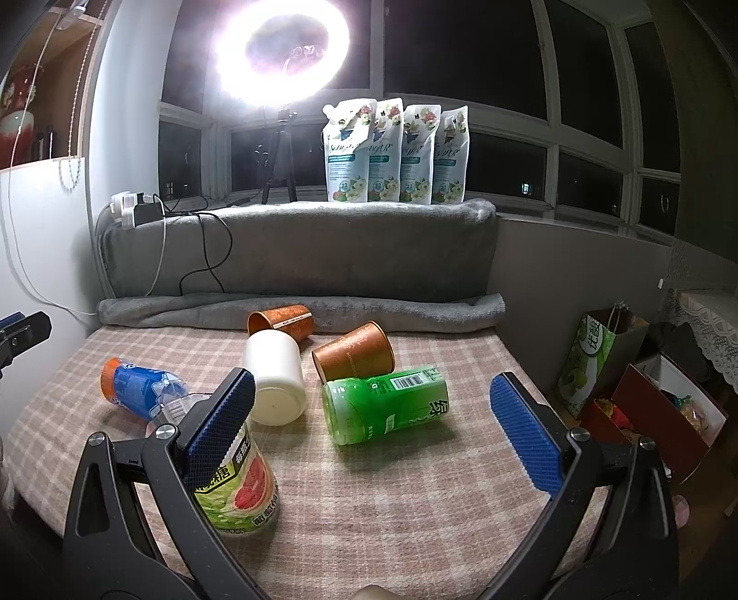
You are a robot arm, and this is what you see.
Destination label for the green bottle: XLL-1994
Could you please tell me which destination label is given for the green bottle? XLL-1994
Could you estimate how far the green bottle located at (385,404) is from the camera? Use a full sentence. From the viewpoint of this photo, the green bottle located at (385,404) is 24.0cm away.
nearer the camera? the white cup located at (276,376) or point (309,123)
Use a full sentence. Out of the white cup located at (276,376) and point (309,123), closest to the camera is the white cup located at (276,376).
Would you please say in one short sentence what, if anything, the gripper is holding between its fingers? The gripper is not holding anything between its fingers.
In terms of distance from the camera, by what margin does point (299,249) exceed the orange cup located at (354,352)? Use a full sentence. From the camera, point (299,249) is more distant than the orange cup located at (354,352) by 13.2cm.
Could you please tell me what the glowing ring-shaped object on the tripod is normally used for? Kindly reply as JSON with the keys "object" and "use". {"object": "ring light", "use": "providing even lighting for photos or videos"}
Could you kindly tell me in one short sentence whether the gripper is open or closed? The gripper is open.
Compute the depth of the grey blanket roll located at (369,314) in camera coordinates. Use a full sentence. Looking through the camera, the grey blanket roll located at (369,314) is about 43.8cm away.
